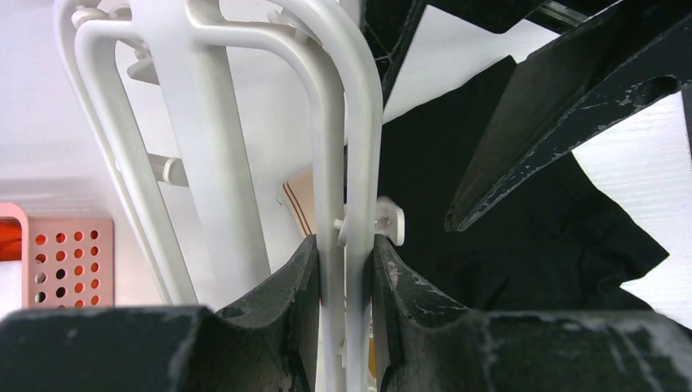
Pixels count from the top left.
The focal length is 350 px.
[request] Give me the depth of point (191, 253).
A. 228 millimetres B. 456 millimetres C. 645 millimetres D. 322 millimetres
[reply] D
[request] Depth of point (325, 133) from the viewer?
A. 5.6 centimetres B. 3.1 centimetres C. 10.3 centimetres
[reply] C
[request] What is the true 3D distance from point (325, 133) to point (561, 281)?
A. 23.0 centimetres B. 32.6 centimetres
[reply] A
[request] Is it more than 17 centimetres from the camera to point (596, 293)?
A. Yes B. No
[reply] A
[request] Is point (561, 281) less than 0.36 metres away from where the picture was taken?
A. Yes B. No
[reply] A
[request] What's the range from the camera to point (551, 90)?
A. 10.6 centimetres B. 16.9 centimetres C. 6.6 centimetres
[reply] A
